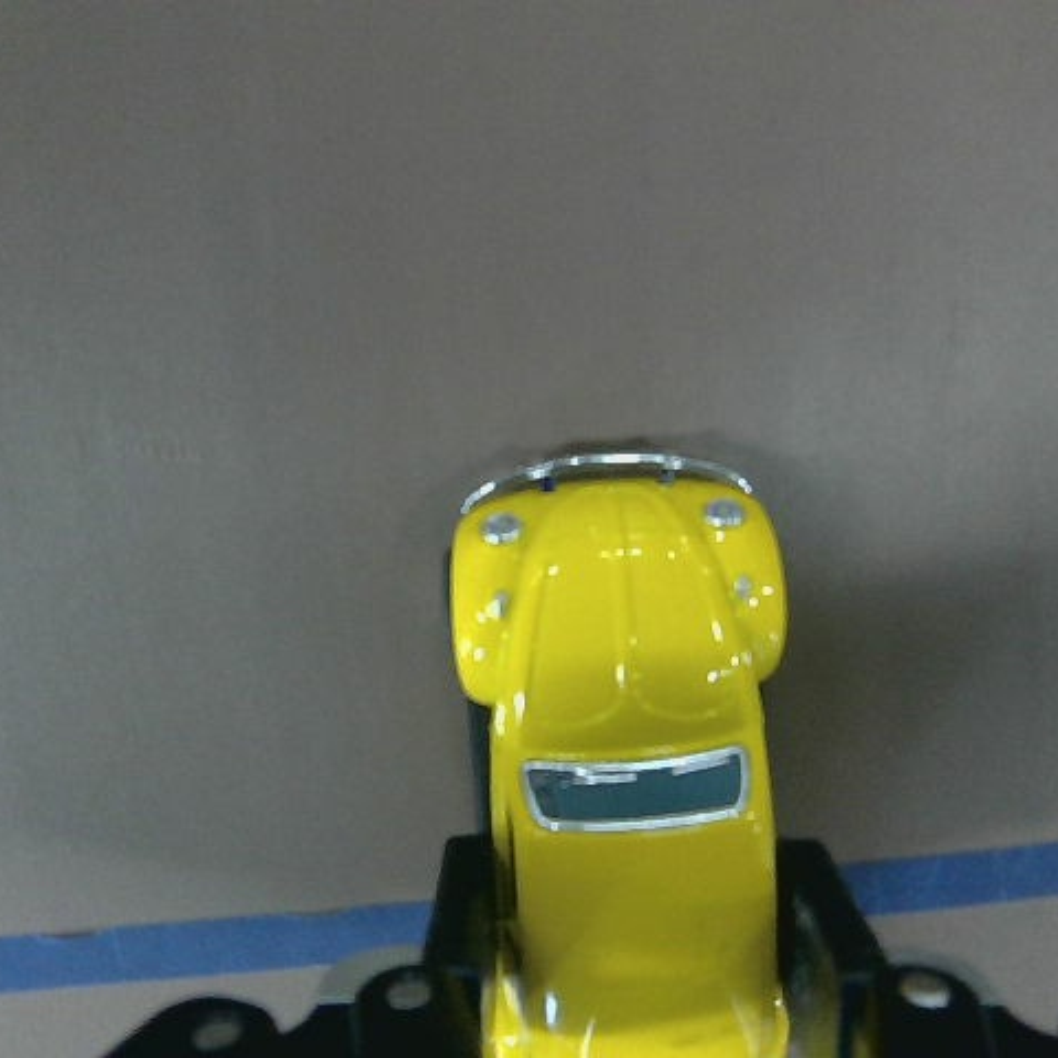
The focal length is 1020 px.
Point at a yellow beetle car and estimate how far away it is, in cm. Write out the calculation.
Pixel: (620, 611)
Edge pixels: (490, 757), (766, 752)
Size in the image = √((766 − 490)² + (757 − 752)²) = 276 px
Physical size ≈ 3.6 cm
Distance = focal length × physical size / size in the image = 1020 × 3.6 / 276 = 13.3 cm
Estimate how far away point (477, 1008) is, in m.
0.113
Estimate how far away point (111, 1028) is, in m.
0.166
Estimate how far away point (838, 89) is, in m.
0.150
